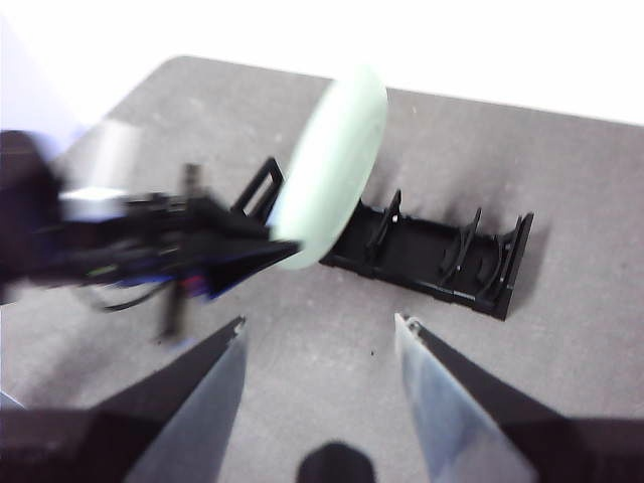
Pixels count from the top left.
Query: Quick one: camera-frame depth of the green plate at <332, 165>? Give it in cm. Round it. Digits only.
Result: 40
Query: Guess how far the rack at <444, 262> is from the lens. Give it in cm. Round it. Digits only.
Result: 63
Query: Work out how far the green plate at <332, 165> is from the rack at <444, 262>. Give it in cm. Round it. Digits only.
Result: 29
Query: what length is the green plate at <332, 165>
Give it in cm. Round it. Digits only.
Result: 21
